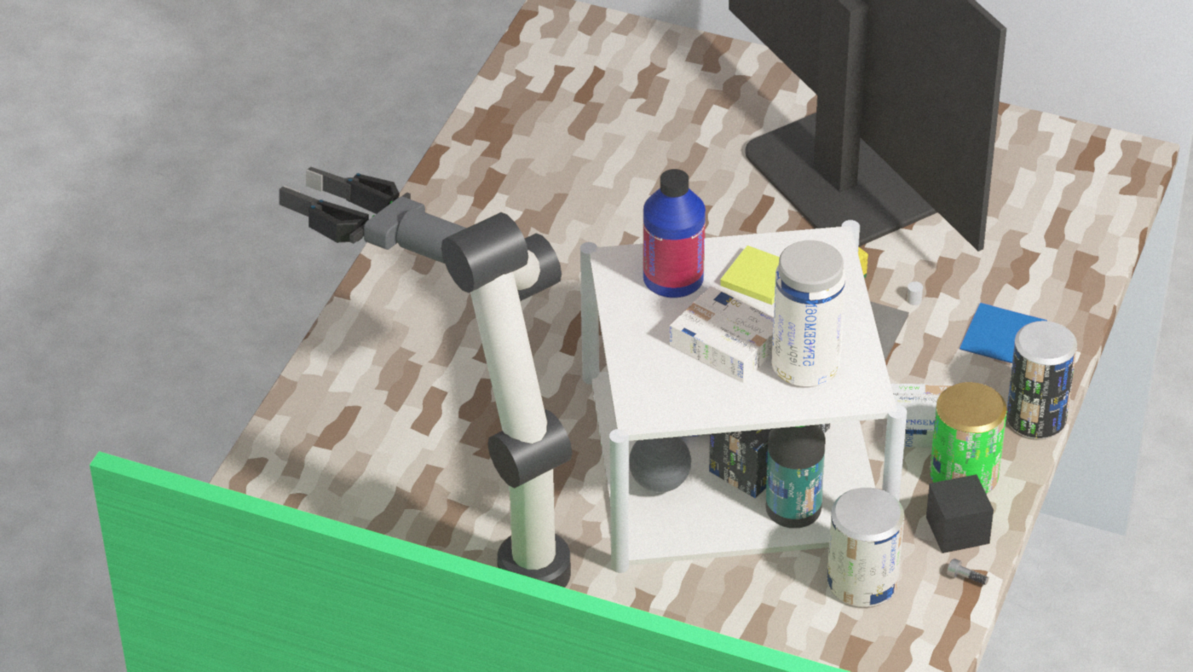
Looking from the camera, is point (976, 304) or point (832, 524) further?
point (976, 304)

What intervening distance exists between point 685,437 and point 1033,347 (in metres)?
0.39

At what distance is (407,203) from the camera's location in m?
3.32

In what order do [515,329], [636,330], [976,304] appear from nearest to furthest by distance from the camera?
1. [515,329]
2. [636,330]
3. [976,304]

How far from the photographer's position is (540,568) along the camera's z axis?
3.20m

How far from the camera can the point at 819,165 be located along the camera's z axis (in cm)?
367.0

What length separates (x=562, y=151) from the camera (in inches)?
146.64

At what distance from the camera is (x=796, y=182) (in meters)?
3.66

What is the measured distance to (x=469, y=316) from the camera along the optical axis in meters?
3.52

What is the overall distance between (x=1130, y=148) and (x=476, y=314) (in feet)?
3.44

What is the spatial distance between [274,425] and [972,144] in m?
0.82

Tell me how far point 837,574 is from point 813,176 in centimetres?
65.0

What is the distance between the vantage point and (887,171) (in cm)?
367.7

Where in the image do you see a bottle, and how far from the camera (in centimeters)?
[674,237], 319.4 centimeters

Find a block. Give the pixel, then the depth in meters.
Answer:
(959, 513), 3.227 meters

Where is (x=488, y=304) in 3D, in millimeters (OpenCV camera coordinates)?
(-104, -30, 3001)

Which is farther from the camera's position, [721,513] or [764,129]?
[764,129]

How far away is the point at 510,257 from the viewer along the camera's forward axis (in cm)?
297.9

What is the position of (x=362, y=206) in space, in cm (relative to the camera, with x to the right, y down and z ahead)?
(-25.3, -13.9, 335.1)
